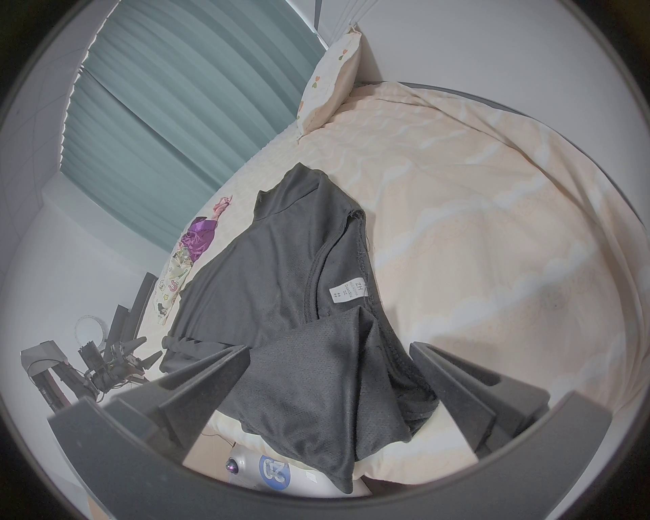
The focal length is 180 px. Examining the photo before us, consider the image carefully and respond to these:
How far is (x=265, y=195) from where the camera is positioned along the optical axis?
1.218ft

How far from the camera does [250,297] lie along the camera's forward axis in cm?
23.7

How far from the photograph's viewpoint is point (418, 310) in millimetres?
112

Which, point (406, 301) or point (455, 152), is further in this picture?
point (455, 152)

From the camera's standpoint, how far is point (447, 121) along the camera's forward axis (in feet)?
0.64

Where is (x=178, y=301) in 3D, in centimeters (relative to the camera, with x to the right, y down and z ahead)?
(-50.4, 14.4, 49.3)

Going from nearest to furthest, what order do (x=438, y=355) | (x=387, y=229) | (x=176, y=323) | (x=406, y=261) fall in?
(x=438, y=355) → (x=406, y=261) → (x=387, y=229) → (x=176, y=323)

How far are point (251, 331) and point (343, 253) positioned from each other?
0.15 meters

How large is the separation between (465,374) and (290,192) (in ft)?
1.12

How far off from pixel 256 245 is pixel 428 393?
0.30m

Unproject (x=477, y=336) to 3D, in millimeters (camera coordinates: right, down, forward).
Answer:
(97, 48, 83)

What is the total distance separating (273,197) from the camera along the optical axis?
14.01 inches

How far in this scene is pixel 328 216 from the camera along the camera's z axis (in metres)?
0.22

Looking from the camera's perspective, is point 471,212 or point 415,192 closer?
point 471,212

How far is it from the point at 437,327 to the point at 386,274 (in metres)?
0.06

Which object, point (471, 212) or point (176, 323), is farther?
point (176, 323)

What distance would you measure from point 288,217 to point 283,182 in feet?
0.44

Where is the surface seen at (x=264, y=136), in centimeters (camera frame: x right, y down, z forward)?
(-52.3, -108.8, 130.2)

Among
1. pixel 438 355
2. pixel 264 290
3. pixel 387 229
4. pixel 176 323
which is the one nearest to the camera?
pixel 438 355

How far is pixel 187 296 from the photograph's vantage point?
0.42 metres

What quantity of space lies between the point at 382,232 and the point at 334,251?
52mm

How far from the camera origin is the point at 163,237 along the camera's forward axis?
1.98 m

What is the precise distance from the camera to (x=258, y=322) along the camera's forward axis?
20.1 centimetres
